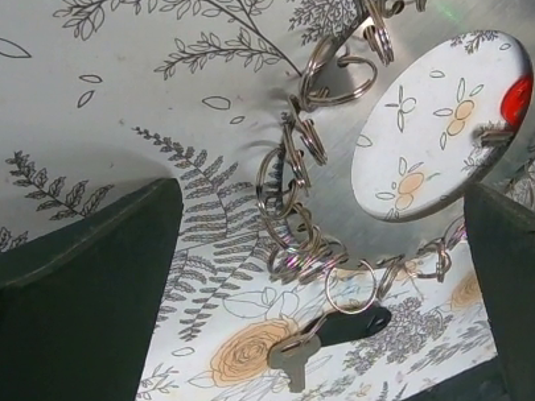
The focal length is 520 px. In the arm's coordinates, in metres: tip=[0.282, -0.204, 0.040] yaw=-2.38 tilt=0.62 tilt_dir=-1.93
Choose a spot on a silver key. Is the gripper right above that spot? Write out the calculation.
Silver key: at (289, 355)
Going straight down, the gripper lands at: (282, 150)
Gap right in the image ≈ -0.001 m
Gap up in the image ≈ -0.117 m
Image right, in the arm's axes = (cos(yaw), sin(yaw)) = (cos(-2.38), sin(-2.38)) = (-0.724, -0.690)
Image up, in the arm's axes = (-sin(yaw), cos(yaw)) = (0.690, -0.724)
Move = gap right × image right + gap up × image up = -0.001 × (-0.724, -0.690) + (-0.117) × (0.690, -0.724) = (-0.080, 0.085) m
Goal = tip + move = (0.282, -0.204) + (-0.080, 0.085) = (0.202, -0.119) m
Length of the move = √((-0.080)² + 0.085²) = 0.117 m
Lined up (within 0.02 m)? 0.117 ≥ 0.02, so no
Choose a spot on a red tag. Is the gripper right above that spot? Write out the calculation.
Red tag: at (515, 102)
Going straight down, the gripper lands at: (282, 150)
Gap right in the image ≈ 0.111 m
Gap up in the image ≈ -0.017 m (measured in the arm's xy plane; from this camera angle, the point appears above the landing spot)
Image right, in the arm's axes = (cos(yaw), sin(yaw)) = (cos(-2.38), sin(-2.38)) = (-0.724, -0.690)
Image up, in the arm's axes = (-sin(yaw), cos(yaw)) = (0.690, -0.724)
Move = gap right × image right + gap up × image up = 0.111 × (-0.724, -0.690) + (-0.017) × (0.690, -0.724) = (-0.092, -0.064) m
Goal = tip + move = (0.282, -0.204) + (-0.092, -0.064) = (0.190, -0.268) m
Length of the move = √((-0.092)² + (-0.064)²) = 0.112 m
Lined up (within 0.02 m)? 0.112 ≥ 0.02, so no
